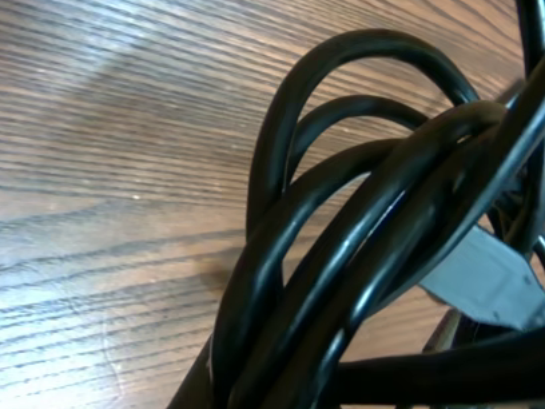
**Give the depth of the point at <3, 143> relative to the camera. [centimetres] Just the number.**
15.4

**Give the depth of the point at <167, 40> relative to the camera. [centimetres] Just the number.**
17.1

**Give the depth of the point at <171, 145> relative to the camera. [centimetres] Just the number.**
18.4

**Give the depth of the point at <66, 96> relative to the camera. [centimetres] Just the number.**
15.9

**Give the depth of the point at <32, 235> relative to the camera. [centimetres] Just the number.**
16.7

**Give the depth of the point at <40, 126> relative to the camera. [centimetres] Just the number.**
15.8

